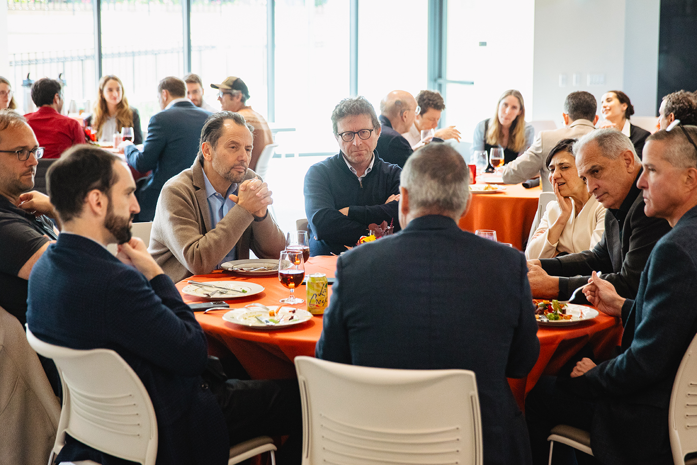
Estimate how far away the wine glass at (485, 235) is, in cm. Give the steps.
Edge pixels: (474, 231), (496, 238)
Physical size ~ 8.3 cm
Size in the image = sqrt((496 - 474)**2 + (238 - 231)**2) = 23 px
Focal length ~ 630 px
Distance = focal length * physical size / size in the image = 630 * 8.3 / 23 = 227.3 cm
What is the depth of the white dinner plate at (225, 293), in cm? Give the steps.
Edge pixels: (182, 289), (262, 290)
Physical size ~ 30.1 cm
Size in the image = sqrt((262 - 182)**2 + (290 - 289)**2) = 80 px
Distance = focal length * physical size / size in the image = 630 * 30.1 / 80 = 237.0 cm
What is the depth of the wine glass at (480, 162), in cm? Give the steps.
Edge pixels: (479, 150), (479, 174)
Physical size ~ 19.7 cm
Size in the image = 174 - 150 = 24 px
Distance = focal length * physical size / size in the image = 630 * 19.7 / 24 = 517.1 cm
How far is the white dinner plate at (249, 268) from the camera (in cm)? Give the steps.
Edge pixels: (221, 268), (278, 266)
Physical size ~ 24.5 cm
Size in the image = sqrt((278 - 221)**2 + (268 - 266)**2) = 57 px
Distance = focal length * physical size / size in the image = 630 * 24.5 / 57 = 270.8 cm
